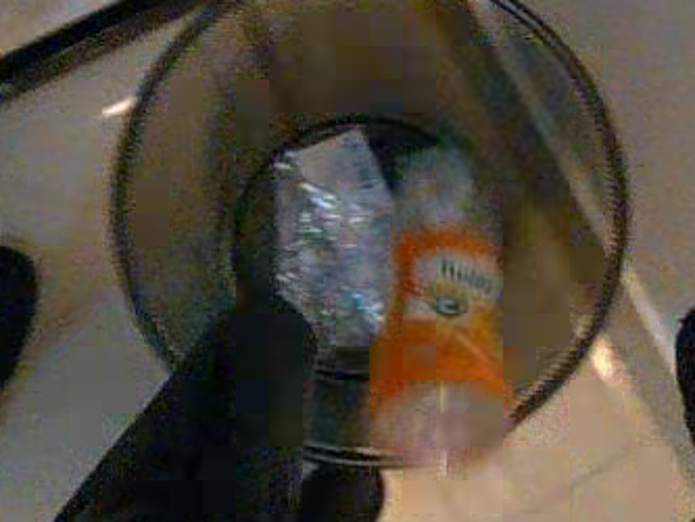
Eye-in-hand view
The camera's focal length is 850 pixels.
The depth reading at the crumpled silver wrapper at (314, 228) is 63.5cm.
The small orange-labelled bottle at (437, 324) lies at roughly 44.0cm from the camera.
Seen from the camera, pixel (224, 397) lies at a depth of 7.9cm.
